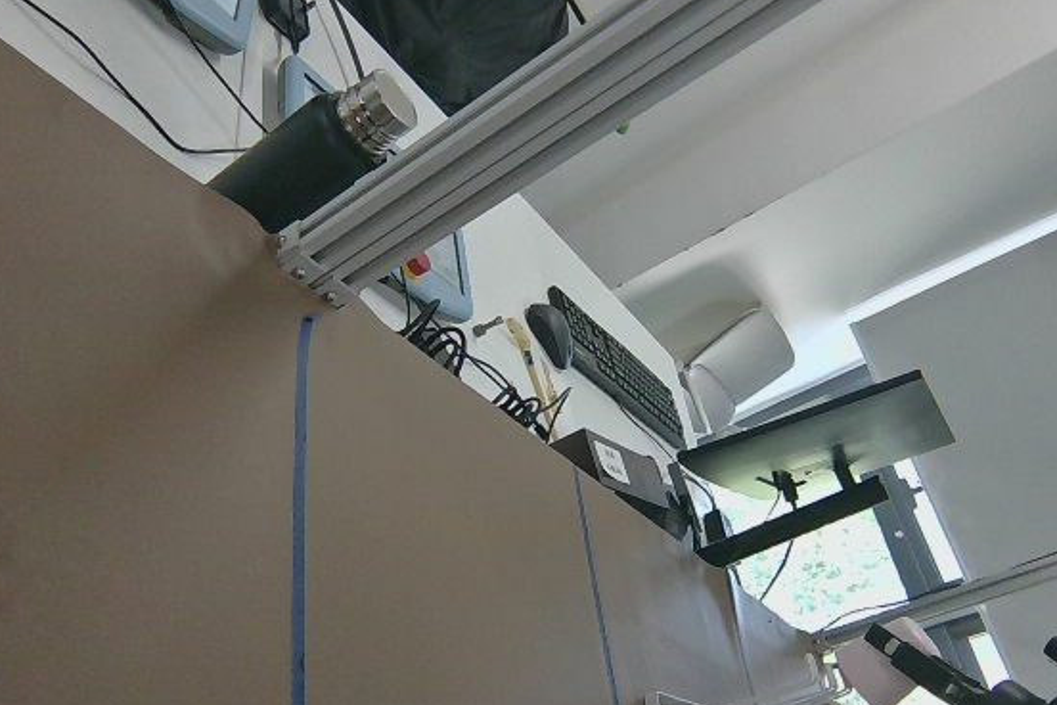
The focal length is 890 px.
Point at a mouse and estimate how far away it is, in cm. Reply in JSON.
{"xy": [542, 318], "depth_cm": 131.0}
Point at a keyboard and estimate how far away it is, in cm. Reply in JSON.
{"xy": [604, 361], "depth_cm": 148.1}
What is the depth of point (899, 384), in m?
1.066
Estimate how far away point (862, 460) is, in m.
1.353
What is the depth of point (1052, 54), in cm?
208.2
